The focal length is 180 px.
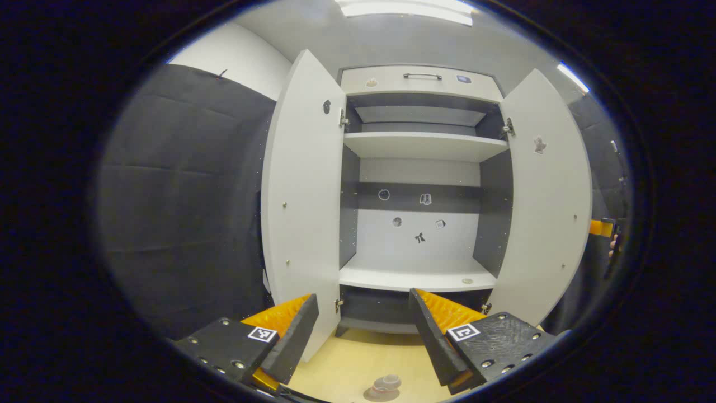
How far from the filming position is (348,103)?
499 mm

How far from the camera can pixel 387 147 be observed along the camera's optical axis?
0.55 meters

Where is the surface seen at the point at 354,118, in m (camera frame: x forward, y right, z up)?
(0.575, -0.013, 0.352)

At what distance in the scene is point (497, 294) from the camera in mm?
345

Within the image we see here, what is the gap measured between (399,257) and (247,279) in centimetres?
87.3

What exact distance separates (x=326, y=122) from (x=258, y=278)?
1.06m

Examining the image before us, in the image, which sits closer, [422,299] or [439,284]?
[422,299]

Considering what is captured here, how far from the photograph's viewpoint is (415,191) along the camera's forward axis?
2.211 feet

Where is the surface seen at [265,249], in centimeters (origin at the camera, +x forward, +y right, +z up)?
(23.0, -13.7, -7.4)

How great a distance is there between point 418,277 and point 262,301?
99.8 centimetres

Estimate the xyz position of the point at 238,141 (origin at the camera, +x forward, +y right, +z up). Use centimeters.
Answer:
(84.7, -73.4, 43.9)

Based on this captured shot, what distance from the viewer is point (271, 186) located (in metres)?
0.23

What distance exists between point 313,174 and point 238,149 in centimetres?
88.0

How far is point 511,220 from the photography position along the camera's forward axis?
367 millimetres

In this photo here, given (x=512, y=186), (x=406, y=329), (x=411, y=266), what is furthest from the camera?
(x=411, y=266)

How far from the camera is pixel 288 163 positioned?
260 millimetres

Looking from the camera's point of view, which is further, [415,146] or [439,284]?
[415,146]

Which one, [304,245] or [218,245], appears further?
[218,245]

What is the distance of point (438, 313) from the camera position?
0.09 m

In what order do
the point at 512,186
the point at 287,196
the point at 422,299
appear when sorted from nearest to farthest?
the point at 422,299 < the point at 287,196 < the point at 512,186

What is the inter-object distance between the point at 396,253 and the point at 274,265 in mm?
577

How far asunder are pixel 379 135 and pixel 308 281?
44.4cm

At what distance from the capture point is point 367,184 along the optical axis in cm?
72.6
